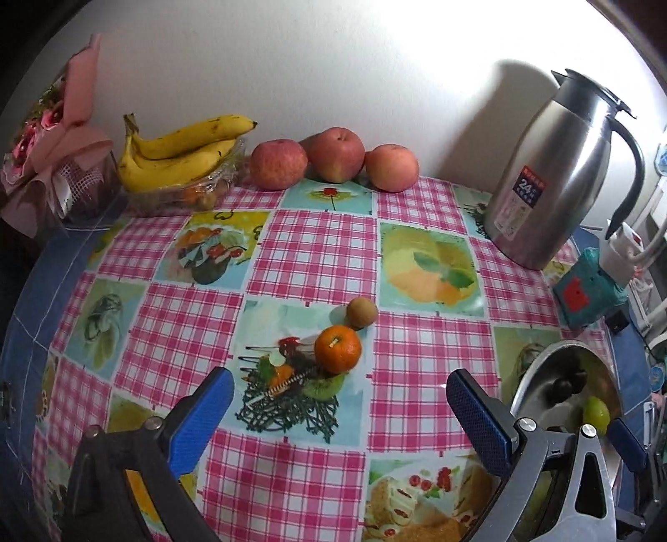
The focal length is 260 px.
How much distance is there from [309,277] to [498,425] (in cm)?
20.6

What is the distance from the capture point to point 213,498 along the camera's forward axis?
0.13m

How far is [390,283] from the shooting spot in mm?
246

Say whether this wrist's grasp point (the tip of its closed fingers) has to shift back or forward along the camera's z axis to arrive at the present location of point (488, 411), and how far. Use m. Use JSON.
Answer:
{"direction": "back", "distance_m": 0.057}

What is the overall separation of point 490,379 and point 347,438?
14.1 centimetres

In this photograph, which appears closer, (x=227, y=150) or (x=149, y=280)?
(x=149, y=280)

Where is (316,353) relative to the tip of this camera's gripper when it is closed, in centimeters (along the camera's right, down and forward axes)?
(-1.6, 1.0, 5.9)

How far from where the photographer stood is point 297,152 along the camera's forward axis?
0.955 feet

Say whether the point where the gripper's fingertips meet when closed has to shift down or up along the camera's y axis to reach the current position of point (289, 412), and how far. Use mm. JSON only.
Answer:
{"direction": "down", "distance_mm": 57}

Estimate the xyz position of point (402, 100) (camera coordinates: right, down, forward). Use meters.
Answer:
(0.088, -0.267, 0.272)

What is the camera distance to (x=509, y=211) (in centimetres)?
25.2

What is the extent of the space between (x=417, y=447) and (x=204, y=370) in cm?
18.7

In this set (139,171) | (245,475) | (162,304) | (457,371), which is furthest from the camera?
(139,171)

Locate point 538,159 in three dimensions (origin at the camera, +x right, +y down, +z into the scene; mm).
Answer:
(218, -146, 185)

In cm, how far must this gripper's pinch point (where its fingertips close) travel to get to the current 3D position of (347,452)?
9.2

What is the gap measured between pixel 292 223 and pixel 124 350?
0.24m

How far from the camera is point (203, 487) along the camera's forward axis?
13.8 cm

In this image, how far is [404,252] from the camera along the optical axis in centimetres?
26.7

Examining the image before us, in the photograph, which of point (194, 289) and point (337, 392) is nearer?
point (337, 392)

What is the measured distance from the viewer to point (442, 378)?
7.82 inches

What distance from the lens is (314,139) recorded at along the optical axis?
33.2 centimetres

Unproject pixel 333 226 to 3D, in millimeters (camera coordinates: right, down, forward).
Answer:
(-5, -76, 283)

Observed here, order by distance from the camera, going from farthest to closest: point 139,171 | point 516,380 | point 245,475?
1. point 139,171
2. point 516,380
3. point 245,475

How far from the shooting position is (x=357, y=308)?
0.21 meters

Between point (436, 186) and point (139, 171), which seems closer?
point (139, 171)

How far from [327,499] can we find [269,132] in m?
0.45

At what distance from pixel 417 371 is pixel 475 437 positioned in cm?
12.8
